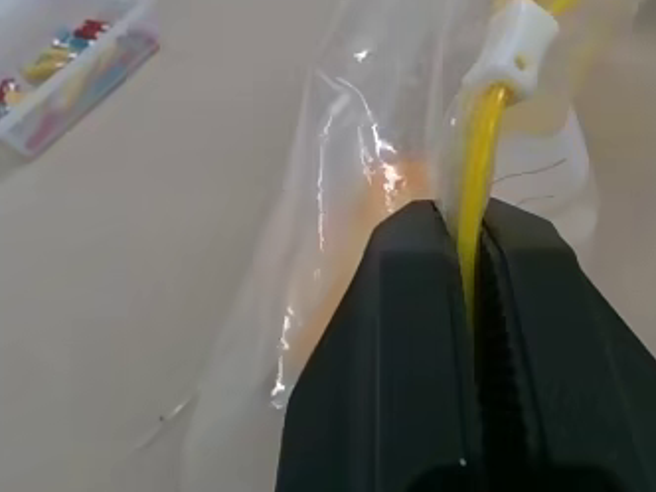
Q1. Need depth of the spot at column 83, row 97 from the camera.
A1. It's roughly 14.9 in from the lens.

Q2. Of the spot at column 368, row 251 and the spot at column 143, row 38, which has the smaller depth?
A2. The spot at column 368, row 251 is nearer the lens.

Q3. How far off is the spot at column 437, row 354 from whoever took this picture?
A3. I'd estimate 2.6 in.

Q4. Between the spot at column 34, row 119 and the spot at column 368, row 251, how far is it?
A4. I'd say 12.8 in.

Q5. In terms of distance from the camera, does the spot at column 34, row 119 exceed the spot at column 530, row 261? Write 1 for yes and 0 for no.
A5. 1

